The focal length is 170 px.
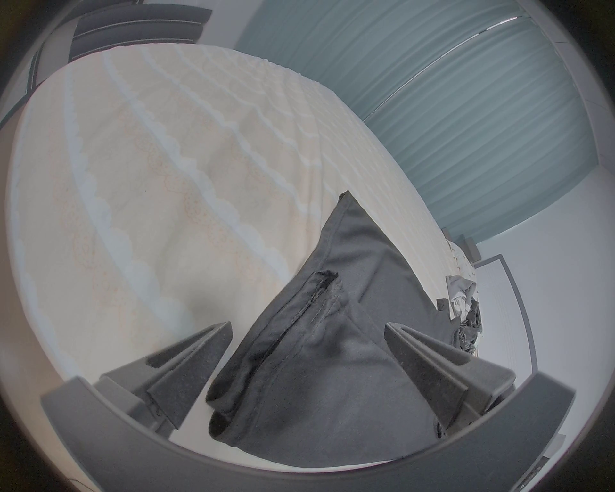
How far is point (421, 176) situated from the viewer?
50.45 inches

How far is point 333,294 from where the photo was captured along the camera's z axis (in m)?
0.14

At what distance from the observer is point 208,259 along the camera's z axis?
10.0 centimetres

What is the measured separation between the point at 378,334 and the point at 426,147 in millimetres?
1663

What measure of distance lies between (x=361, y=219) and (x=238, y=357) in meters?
0.22

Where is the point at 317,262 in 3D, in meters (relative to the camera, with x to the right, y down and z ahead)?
(0.011, 0.015, 0.152)

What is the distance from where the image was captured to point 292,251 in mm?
147

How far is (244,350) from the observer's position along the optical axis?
0.289ft

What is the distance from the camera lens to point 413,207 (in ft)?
2.02

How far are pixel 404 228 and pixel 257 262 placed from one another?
0.41 meters

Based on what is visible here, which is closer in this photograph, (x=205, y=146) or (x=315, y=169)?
(x=205, y=146)

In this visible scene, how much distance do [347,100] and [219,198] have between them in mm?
1653

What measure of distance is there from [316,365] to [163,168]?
0.626 ft

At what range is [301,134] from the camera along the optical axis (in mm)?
253

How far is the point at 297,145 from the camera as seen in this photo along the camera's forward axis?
0.23m

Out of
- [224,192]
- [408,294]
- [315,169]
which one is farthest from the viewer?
[408,294]

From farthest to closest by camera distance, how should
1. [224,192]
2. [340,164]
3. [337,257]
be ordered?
1. [340,164]
2. [337,257]
3. [224,192]

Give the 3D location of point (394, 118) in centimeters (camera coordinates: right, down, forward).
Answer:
(75.5, -108.2, 107.6)

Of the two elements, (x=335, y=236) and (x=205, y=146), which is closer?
(x=205, y=146)

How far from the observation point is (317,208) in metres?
0.19

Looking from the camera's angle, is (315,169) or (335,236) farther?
(315,169)

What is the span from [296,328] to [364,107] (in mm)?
1689

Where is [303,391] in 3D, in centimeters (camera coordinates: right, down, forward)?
(-0.1, 9.7, 8.9)
